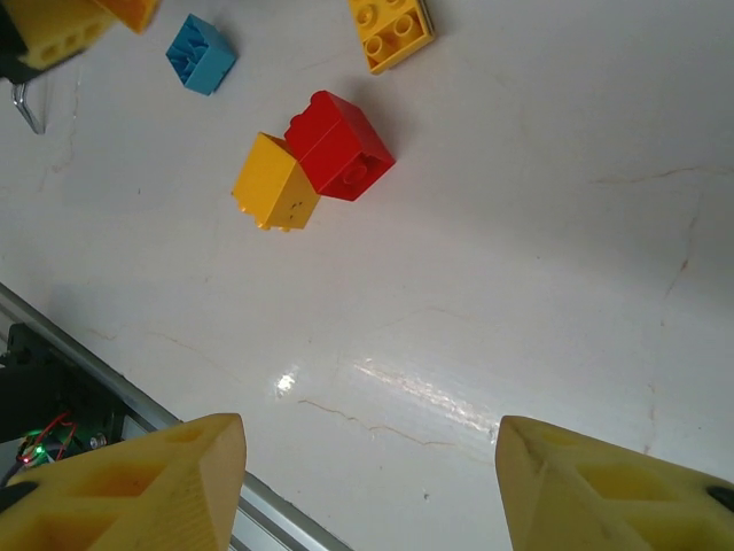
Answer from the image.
Query: Answer with one object name: which is farther from the gripper's fingertips, the blue lego seen at 200,54 or the red lego seen at 342,155? Answer in JSON.
Result: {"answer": "blue lego"}
Query: Which way — right or left — should the gripper move to back off from the yellow lego seen at 273,189? Answer in JSON.
Result: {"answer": "right"}
Query: With the blue lego seen at 200,54 as the fixed target, is the yellow lego seen at 273,189 moved down or up in the image? Answer in JSON.
Result: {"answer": "up"}
